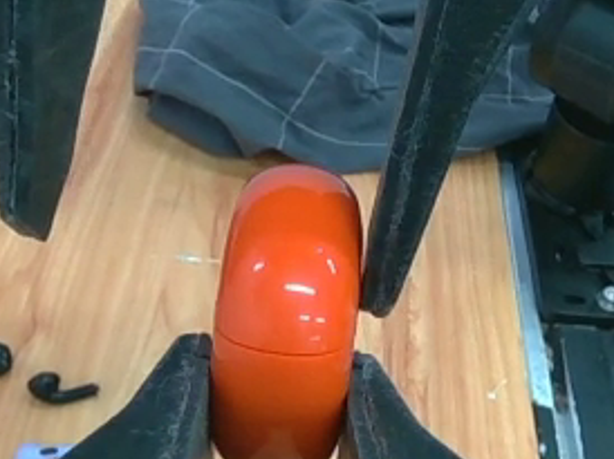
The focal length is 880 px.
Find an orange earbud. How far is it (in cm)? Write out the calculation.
Location: (285, 312)
Edges: (215, 315), (355, 331)
Apparent span = sqrt((355 - 215)^2 + (331 - 315)^2) = 141 px
Physical span ≈ 1.9 cm
Depth = focal length * physical span / apparent span = 880 * 1.9 / 141 = 11.9 cm
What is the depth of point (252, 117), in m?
0.51
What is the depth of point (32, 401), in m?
0.41
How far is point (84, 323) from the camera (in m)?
0.44
